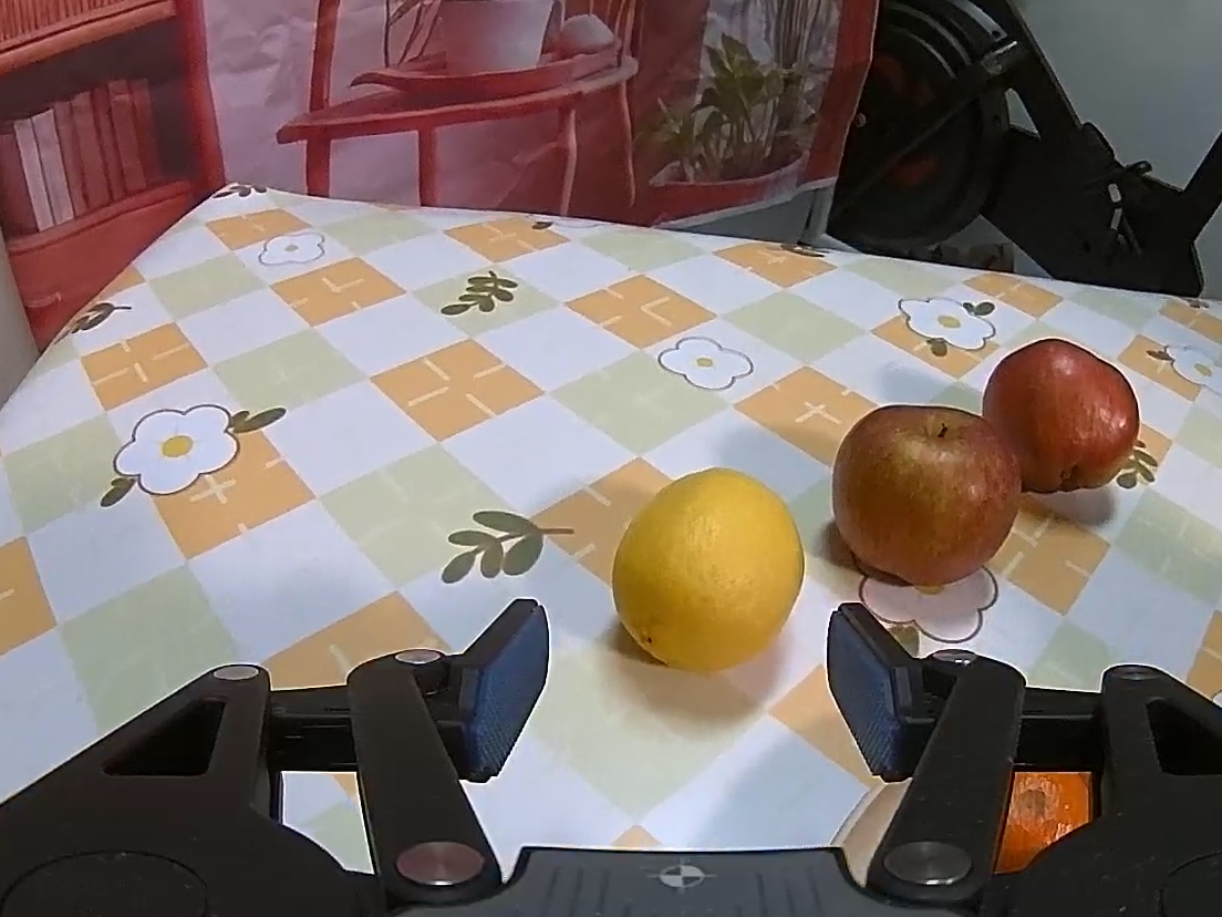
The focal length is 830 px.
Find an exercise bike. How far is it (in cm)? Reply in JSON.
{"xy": [935, 153], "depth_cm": 134.0}
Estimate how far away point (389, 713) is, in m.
0.087
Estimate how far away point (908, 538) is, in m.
0.263
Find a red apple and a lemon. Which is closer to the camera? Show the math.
Red apple: at (1059, 402), depth ≈ 31.1 cm
Lemon: at (708, 567), depth ≈ 22.3 cm
Compare the depths: 22.3 < 31.1
Closer: lemon
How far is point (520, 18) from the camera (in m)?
0.801
